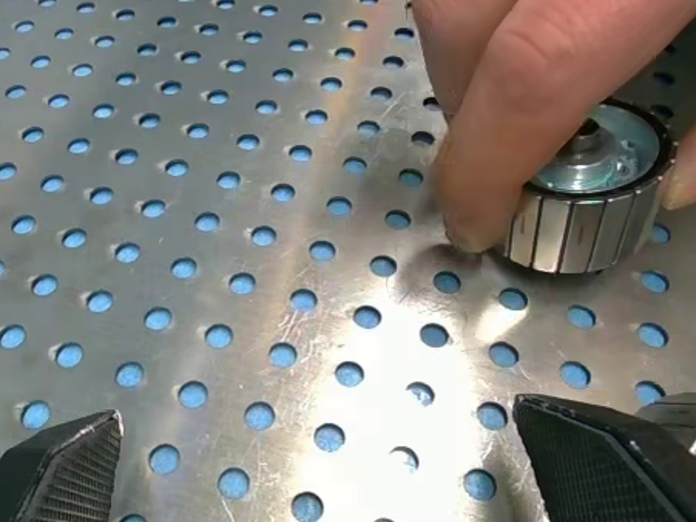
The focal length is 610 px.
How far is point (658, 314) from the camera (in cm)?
13.0
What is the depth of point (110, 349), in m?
0.133
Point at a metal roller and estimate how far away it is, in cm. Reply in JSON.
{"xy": [587, 213], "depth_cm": 11.5}
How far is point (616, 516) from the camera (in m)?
0.075
